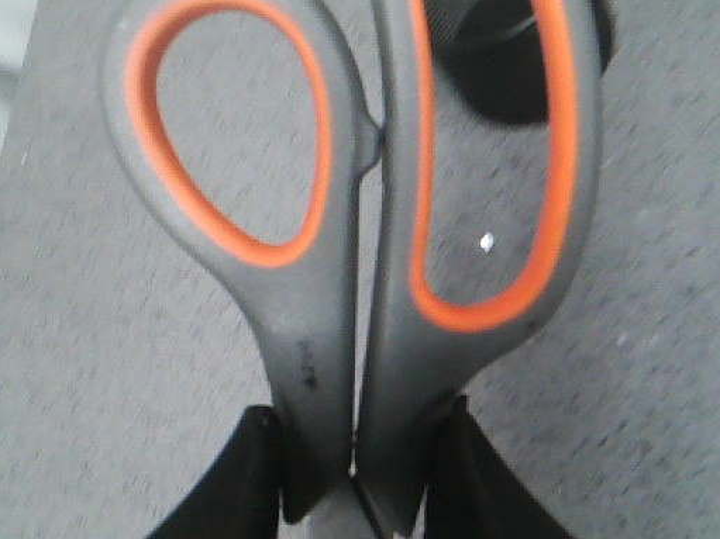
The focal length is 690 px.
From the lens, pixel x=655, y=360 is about 12.3 in away.
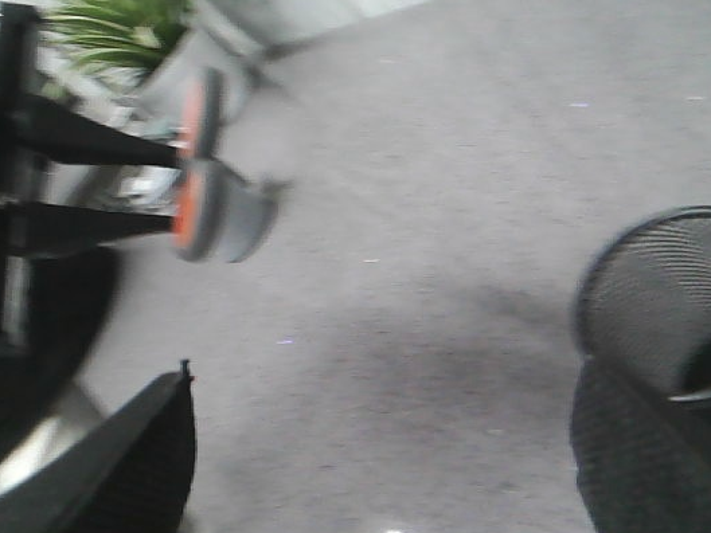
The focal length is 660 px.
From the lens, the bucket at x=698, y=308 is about 12.7 in away.
